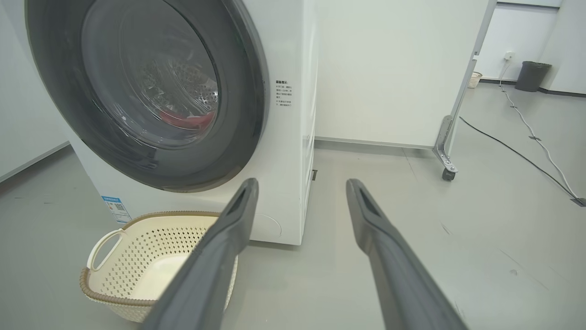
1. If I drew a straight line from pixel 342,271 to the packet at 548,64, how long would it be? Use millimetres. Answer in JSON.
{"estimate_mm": null}
2. Locate the dark bin and estimate the distance from the camera (millimetres). Answer in JSON.
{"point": [531, 76], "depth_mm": 2064}
